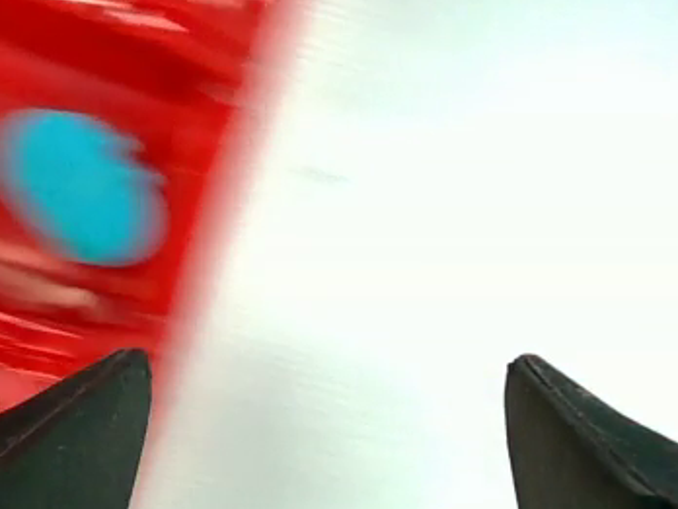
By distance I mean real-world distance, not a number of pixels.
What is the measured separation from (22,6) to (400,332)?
0.213 meters

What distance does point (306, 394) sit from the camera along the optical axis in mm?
356

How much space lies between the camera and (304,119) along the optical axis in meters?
0.340

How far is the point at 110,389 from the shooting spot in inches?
4.94

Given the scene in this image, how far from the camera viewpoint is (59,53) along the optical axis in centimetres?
31.1

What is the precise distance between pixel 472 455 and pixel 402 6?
217 millimetres

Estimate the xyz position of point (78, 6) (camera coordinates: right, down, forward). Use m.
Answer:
(-0.105, -0.100, 0.311)

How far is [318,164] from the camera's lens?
13.52 inches

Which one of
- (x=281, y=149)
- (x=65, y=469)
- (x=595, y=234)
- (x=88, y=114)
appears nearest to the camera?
(x=65, y=469)

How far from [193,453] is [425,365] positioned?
0.382ft

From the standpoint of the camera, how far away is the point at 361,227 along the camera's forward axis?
351mm

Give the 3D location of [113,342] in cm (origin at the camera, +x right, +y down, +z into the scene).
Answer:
(-9.7, 3.8, 33.0)

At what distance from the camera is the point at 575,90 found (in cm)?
36.3

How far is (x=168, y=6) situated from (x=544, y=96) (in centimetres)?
17.5

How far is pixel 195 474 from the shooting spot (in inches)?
13.80

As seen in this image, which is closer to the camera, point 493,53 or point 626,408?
point 493,53

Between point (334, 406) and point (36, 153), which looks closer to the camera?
point (36, 153)

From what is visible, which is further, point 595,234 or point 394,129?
point 595,234

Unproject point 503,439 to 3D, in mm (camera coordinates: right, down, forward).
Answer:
(83, 93, 379)

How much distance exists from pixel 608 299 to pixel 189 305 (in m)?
0.206

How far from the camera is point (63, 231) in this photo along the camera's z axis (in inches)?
11.47

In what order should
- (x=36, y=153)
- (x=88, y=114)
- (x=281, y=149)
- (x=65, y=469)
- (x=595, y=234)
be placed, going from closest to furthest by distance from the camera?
(x=65, y=469) < (x=36, y=153) < (x=88, y=114) < (x=281, y=149) < (x=595, y=234)

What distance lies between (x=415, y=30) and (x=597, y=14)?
90mm
